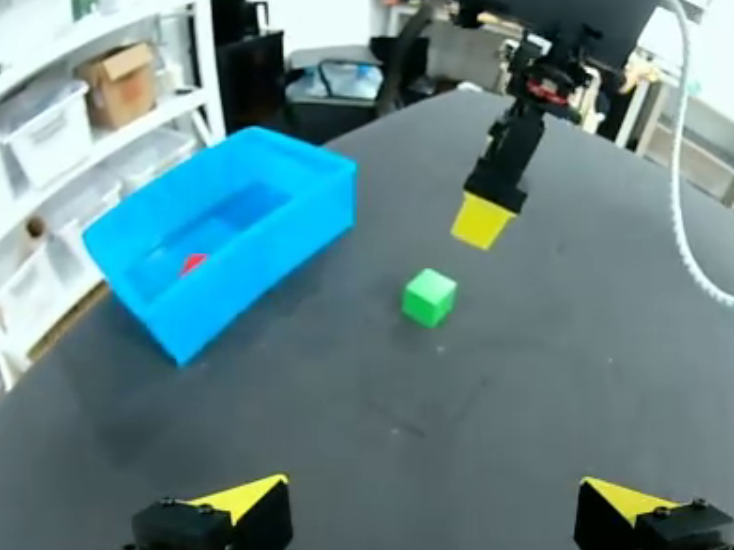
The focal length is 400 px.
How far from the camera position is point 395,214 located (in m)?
0.422

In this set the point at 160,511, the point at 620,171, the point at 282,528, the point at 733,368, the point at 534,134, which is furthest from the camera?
the point at 620,171

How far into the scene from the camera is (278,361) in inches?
11.53

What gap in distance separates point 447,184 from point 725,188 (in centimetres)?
275.3

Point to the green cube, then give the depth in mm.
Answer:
(430, 295), 300 mm

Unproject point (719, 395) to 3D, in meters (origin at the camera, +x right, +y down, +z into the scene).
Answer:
(0.333, 0.103, 0.253)

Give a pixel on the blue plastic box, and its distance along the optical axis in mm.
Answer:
(267, 263), 327 mm

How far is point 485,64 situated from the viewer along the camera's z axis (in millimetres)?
2676

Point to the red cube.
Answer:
(190, 263)

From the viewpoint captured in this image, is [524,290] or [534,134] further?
[524,290]

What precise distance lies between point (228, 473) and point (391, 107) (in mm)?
1297

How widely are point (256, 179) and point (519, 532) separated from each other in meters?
0.449

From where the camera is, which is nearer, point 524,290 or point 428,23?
point 524,290

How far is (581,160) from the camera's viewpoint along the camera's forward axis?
552mm

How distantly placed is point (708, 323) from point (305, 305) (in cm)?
42.6

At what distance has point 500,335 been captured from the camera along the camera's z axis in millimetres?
308

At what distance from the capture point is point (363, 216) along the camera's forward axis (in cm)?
41.9

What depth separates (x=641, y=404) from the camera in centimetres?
25.4

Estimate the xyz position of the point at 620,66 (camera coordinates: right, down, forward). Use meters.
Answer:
(0.109, -0.103, 0.138)

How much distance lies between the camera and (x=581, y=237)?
1.330 ft
